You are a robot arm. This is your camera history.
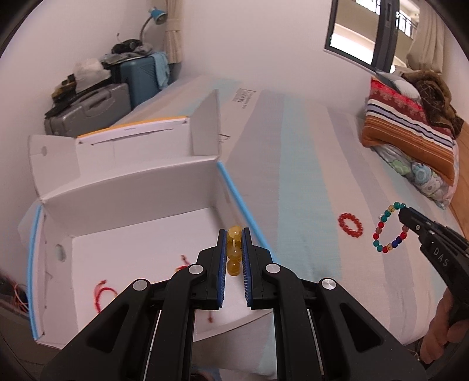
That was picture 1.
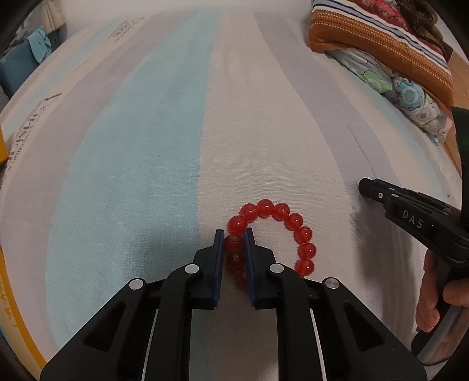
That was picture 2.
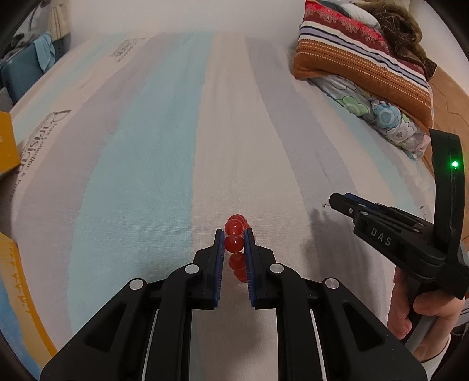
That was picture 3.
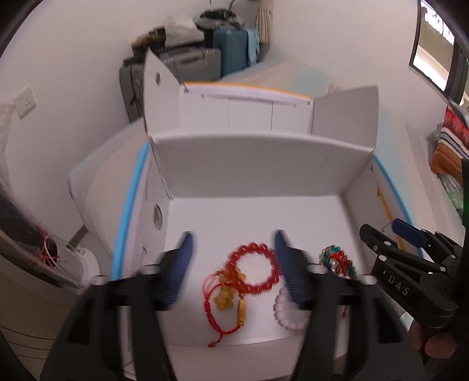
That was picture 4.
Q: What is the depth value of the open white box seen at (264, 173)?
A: Approx. 0.250 meters
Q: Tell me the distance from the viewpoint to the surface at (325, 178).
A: Approx. 0.269 meters
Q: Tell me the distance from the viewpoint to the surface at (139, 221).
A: Approx. 0.149 meters
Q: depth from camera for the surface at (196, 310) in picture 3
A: Approx. 0.142 meters
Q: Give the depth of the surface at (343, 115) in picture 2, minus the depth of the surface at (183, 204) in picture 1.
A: -0.084 meters
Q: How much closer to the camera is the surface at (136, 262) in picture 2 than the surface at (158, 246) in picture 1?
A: 0.181 meters
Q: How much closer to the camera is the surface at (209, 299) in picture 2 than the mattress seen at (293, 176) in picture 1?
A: 0.423 meters
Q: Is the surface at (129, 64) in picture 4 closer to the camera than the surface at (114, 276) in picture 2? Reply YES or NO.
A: NO
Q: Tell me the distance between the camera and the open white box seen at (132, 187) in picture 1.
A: Approx. 0.253 meters
